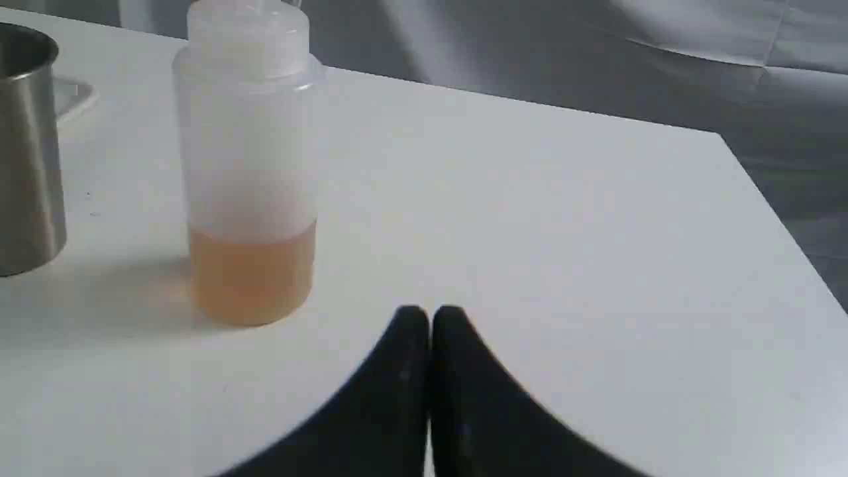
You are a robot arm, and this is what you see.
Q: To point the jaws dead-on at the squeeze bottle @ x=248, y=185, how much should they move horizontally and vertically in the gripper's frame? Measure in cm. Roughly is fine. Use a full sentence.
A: In gripper coordinates, pointing the fingers straight at the squeeze bottle @ x=248, y=185 calls for a shift of 9cm left and 2cm down.
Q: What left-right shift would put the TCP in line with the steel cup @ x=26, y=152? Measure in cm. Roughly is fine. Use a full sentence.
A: The horizontal offset in the image from the tool tip to the steel cup @ x=26, y=152 is 21cm left.
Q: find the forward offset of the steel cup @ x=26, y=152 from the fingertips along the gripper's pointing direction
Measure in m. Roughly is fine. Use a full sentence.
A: Along the tool axis, the steel cup @ x=26, y=152 sits beyond the tool tip by 0.20m.
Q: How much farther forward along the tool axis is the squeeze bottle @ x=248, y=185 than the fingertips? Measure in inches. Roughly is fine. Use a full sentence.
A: The fingertips would draw even with the squeeze bottle @ x=248, y=185 after a forward move of 7in.
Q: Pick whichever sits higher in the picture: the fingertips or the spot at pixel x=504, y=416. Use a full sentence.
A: The fingertips are higher in the picture.
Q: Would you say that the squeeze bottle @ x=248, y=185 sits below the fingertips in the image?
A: No.
